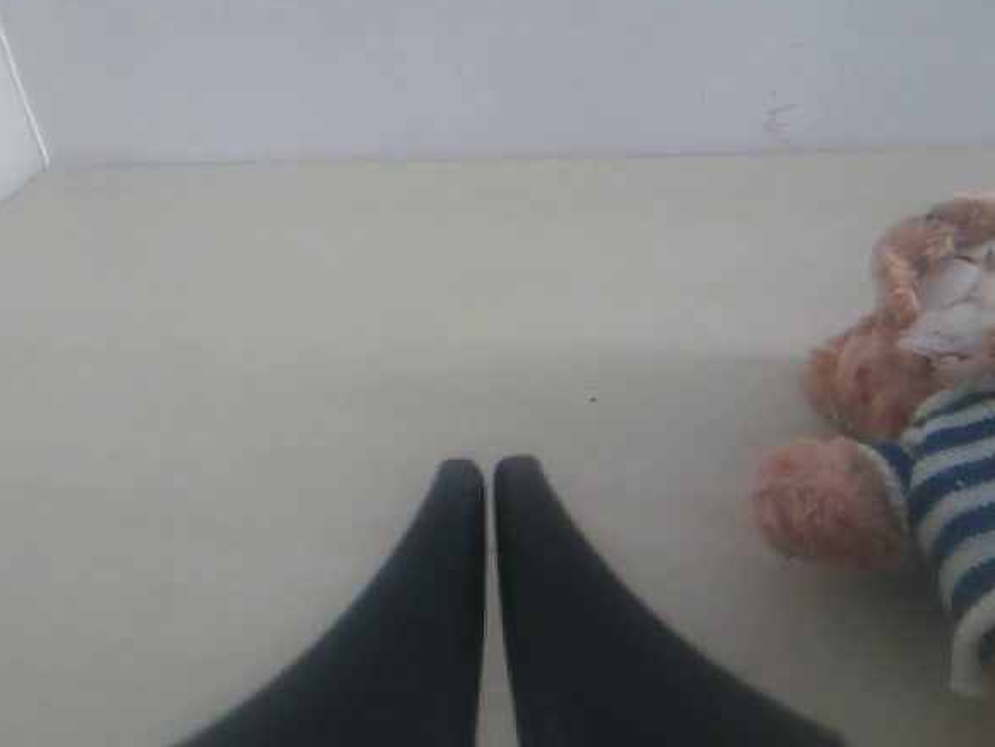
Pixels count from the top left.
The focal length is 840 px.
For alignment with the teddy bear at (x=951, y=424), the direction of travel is right.
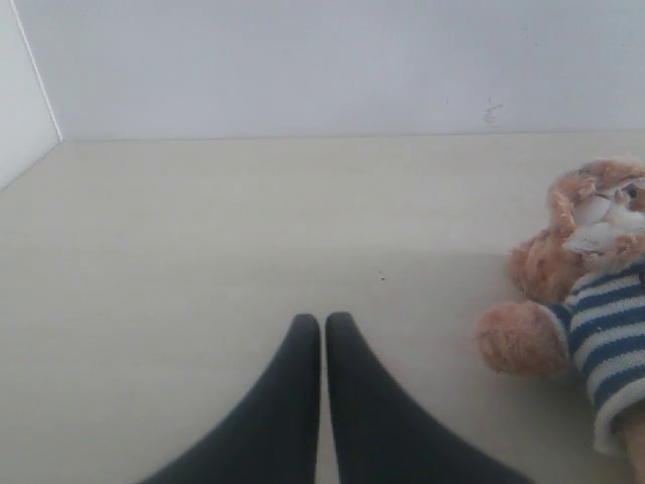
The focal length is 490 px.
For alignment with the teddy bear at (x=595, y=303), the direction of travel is right.
